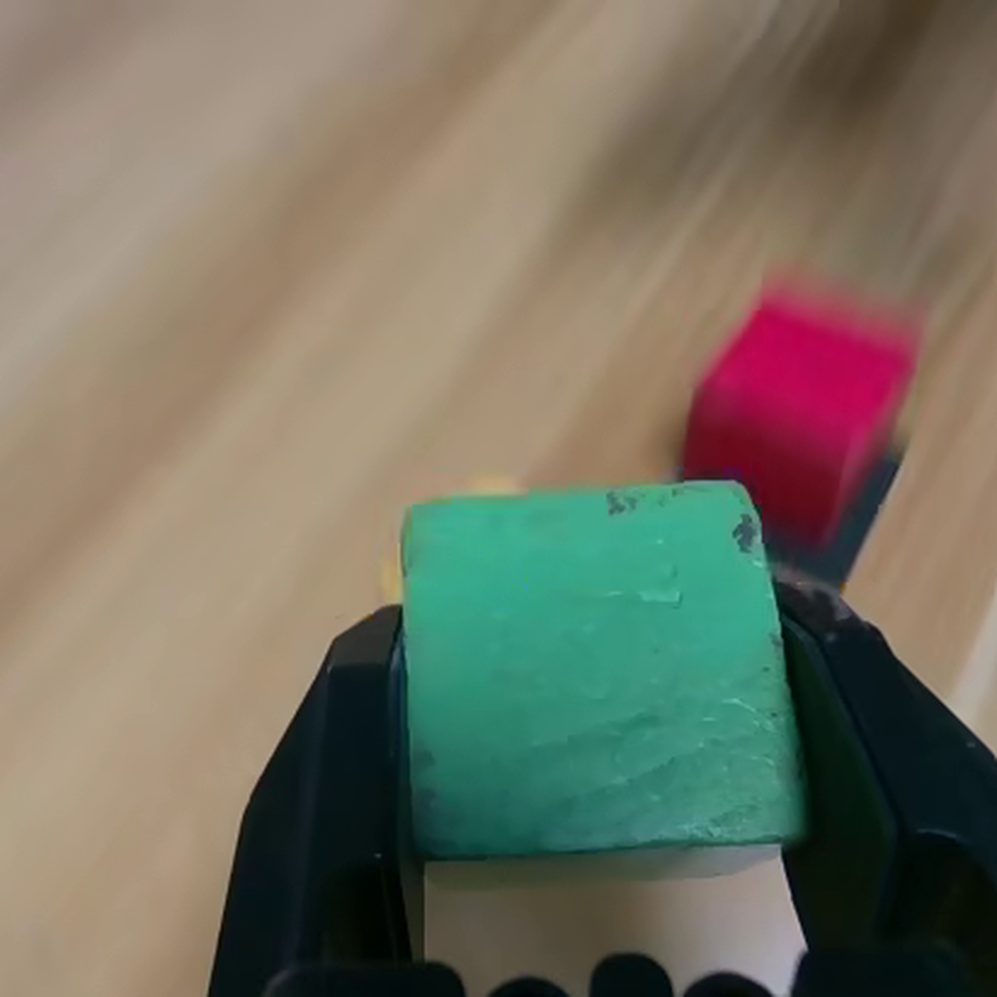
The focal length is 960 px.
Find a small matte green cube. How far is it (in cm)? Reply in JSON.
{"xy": [597, 668], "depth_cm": 10.9}
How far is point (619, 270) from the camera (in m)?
0.290
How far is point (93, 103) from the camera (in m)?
0.351
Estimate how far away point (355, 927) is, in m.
0.083
